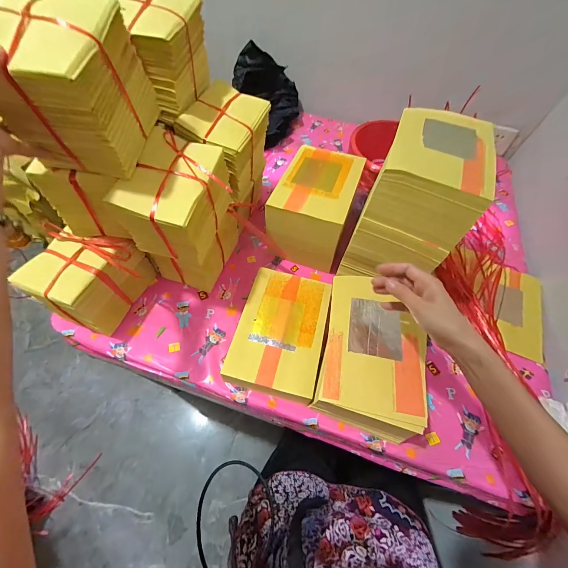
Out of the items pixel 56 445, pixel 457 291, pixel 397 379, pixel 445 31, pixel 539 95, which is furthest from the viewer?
pixel 56 445

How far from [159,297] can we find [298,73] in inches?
44.03

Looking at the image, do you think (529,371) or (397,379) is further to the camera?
(529,371)

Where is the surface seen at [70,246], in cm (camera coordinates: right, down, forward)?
(-37.1, -6.5, 47.4)

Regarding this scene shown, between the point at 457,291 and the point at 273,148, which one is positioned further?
the point at 273,148

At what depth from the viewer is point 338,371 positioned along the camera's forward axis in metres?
0.43

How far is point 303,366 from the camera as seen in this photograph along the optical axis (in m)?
0.48

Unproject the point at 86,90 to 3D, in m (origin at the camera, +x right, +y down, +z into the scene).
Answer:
(-0.214, -0.210, 0.296)

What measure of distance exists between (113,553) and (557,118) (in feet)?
6.48

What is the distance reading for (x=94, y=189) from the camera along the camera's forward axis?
1.353 ft

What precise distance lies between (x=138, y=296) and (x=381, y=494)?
65.5cm

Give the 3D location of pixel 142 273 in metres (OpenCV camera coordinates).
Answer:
(-0.299, -0.022, 0.578)

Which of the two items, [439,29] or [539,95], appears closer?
[439,29]

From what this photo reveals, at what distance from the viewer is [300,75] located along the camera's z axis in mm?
1149

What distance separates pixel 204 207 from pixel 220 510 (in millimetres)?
1073

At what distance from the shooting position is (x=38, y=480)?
99.4 centimetres

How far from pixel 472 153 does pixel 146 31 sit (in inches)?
21.03

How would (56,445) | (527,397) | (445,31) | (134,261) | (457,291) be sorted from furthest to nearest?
(56,445)
(445,31)
(457,291)
(134,261)
(527,397)

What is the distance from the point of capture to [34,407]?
3.630 feet

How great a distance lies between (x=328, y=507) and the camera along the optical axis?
521mm

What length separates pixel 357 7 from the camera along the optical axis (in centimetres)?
94.1

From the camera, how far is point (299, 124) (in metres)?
0.96

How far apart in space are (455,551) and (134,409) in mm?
1110
